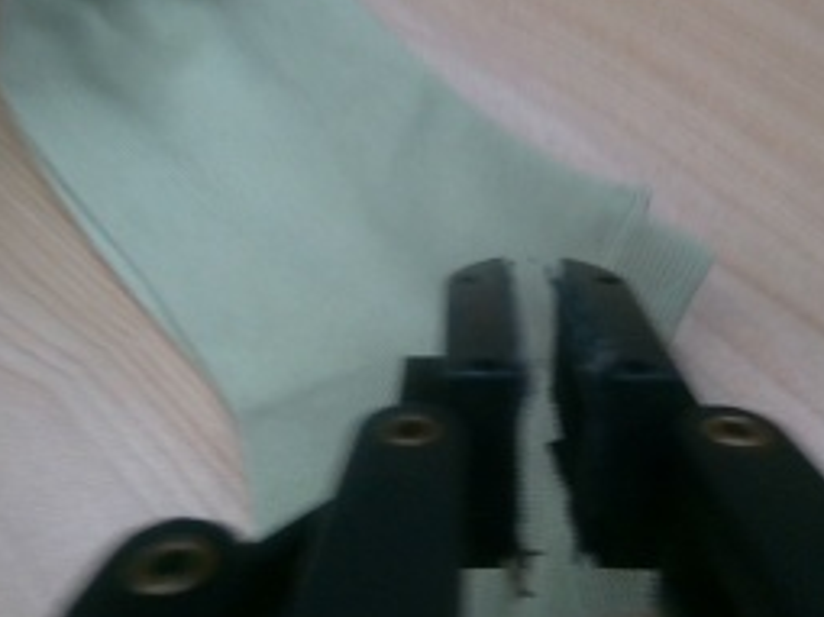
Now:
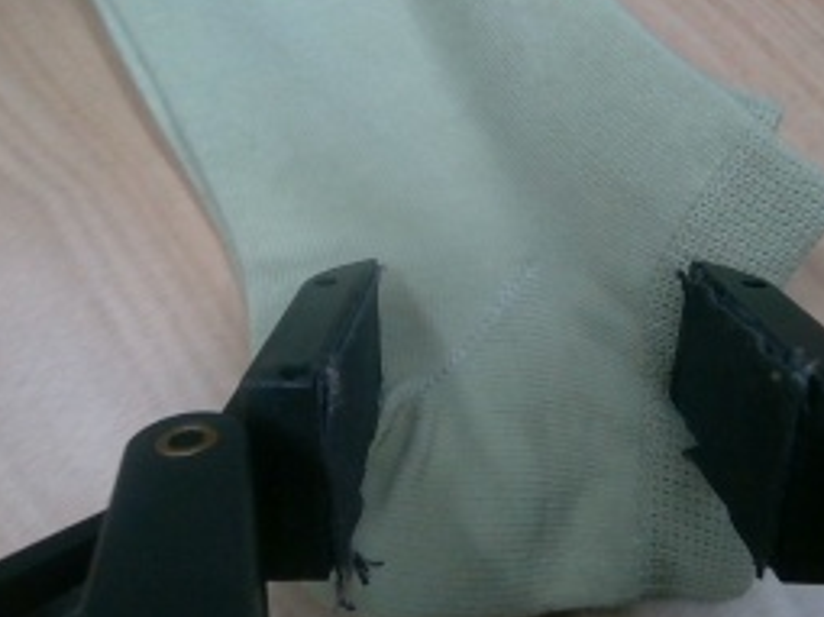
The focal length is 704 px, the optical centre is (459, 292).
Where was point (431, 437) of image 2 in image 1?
hidden
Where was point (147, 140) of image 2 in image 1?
[127, 318]
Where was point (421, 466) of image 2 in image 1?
hidden
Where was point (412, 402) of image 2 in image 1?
hidden
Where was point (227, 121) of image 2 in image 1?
[191, 289]
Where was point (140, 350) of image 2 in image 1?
[153, 498]
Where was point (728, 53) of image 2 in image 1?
[599, 141]
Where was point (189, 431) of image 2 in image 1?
on the gripper
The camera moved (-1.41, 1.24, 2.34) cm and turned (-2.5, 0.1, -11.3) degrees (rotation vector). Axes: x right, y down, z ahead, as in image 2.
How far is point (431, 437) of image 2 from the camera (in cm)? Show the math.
Match in image 1: hidden, so can't triangulate
Depth by eye ≈ 9.3 cm
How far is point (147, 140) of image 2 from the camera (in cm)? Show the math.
Match in image 1: (127, 318)
Lens distortion: small
With the camera's turn undone = (127, 318) rotated by (2.5, -0.1, 11.3) degrees = (129, 222)
Parallax in y = 222 − 140 = 82 px
Pixels from centre = 222 − 292 = -70 px
Depth = (focal length × move down − pixels from centre × move ahead) / parallax = (704 × 1.24 − (-70) × 2.34) / 82 = (872.96 − (-163.8)) / 82 = 1036.76 / 82 = 12.6 cm
